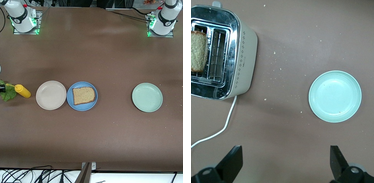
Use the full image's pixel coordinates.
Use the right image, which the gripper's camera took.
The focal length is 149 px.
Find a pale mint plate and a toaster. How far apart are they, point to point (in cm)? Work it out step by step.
Pale mint plate: at (335, 96), depth ≈ 57.4 cm
Toaster: at (243, 56), depth ≈ 44.2 cm
Gap in the image plane ≈ 33.3 cm
Depth gap = 57.4 - 44.2 = 13.2 cm
Total distance = √(gap in the image plane² + depth gap²) = √(33.3² + 13.2²) = 35.8 cm
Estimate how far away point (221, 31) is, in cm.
39.9
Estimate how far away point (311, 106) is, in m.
0.57
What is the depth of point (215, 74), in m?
0.43
